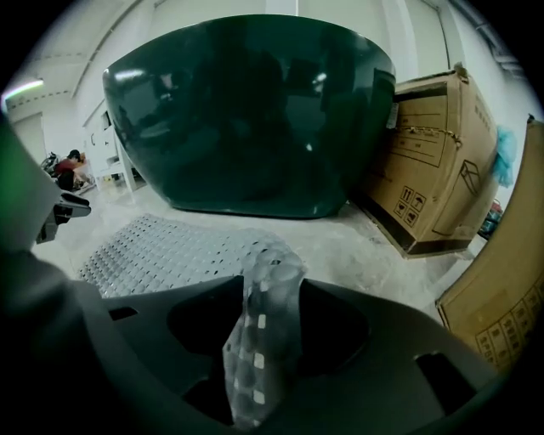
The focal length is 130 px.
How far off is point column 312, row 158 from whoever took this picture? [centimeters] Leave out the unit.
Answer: 29.7
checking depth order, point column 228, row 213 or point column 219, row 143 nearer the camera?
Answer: point column 219, row 143
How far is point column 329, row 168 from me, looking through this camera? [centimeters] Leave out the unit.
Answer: 31.6
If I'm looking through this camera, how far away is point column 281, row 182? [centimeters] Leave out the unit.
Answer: 34.3
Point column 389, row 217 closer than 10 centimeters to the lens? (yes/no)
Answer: No.
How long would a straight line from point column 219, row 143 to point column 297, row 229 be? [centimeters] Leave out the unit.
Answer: 32.2
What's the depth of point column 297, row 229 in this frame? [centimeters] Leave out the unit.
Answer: 39.0
